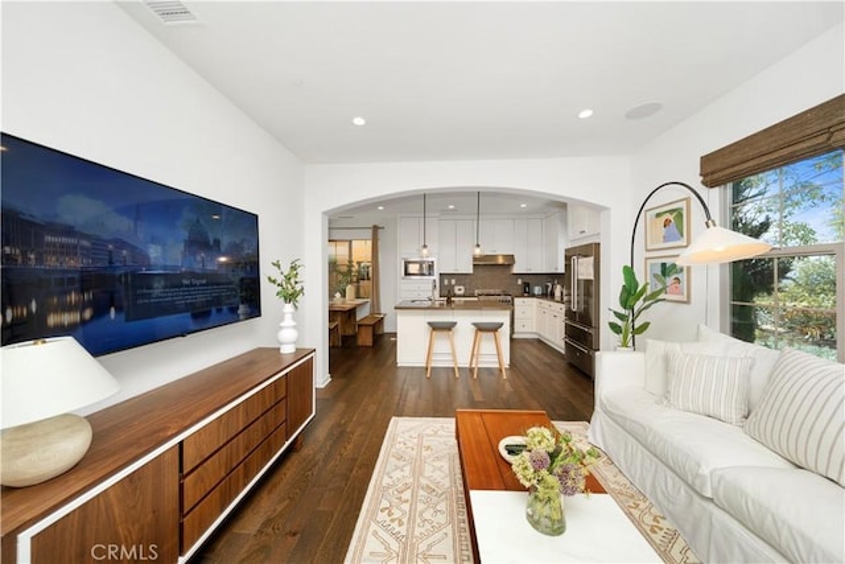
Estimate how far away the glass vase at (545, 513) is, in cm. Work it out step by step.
Endpoints: (545, 493), (546, 535)
Actual span ≈ 15.7 cm
Apparent span = √((546 - 545)² + (535 - 493)²) = 42 px
Focal length ≈ 300 px
Distance from the camera = focal length · actual span / apparent span = 300 · 15.7 / 42 = 112.1 cm
